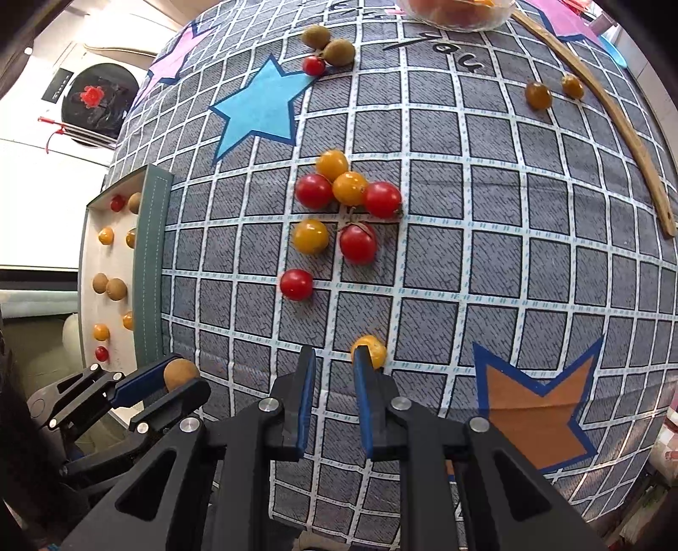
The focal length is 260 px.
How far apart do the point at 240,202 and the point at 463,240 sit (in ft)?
0.526

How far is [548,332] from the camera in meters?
0.118

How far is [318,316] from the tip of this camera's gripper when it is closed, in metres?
0.042

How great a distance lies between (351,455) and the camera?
15.7 centimetres

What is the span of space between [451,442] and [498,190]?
0.142m

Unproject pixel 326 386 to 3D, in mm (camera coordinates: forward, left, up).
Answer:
(163, 4, -64)

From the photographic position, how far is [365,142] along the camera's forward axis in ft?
0.508

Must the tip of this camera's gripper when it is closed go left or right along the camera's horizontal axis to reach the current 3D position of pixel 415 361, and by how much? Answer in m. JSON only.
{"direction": "right", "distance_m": 0.048}

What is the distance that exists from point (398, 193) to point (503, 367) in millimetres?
120

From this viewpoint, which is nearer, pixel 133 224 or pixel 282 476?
pixel 282 476

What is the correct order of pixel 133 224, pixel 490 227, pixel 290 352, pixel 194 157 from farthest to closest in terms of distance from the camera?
pixel 133 224
pixel 194 157
pixel 290 352
pixel 490 227

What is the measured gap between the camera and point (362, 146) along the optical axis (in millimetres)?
156

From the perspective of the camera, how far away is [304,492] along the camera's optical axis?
167 mm

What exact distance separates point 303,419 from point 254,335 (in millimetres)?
116

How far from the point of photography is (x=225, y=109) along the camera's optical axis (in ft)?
0.649

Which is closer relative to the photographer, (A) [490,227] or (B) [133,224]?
(A) [490,227]

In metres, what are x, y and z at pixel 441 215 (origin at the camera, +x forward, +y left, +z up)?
(0.141, -0.064, 0.043)

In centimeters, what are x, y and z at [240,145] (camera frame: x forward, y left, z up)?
(18.9, 7.9, 12.2)

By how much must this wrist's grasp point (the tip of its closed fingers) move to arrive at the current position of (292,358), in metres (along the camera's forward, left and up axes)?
(0.041, 0.028, -0.010)

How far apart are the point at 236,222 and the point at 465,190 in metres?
0.162

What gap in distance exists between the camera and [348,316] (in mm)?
158

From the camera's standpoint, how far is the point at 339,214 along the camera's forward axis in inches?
6.34

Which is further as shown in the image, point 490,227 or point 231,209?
point 231,209

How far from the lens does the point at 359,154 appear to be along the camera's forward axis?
0.512 feet

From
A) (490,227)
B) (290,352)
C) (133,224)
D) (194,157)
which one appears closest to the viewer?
(490,227)

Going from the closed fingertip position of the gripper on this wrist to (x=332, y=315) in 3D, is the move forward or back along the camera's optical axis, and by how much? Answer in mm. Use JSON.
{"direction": "forward", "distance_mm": 33}

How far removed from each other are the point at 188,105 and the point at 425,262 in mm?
315
